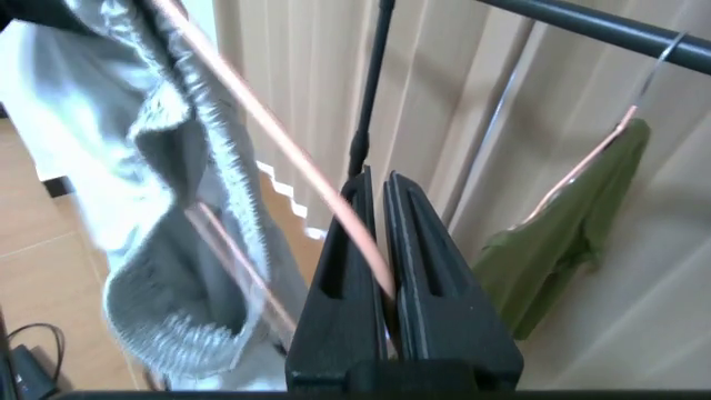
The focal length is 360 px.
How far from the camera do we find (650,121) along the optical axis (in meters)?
0.463

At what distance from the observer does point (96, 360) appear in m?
1.088

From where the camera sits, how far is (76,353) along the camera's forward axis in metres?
1.097

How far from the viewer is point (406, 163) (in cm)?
78.8

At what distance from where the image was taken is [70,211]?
1479mm
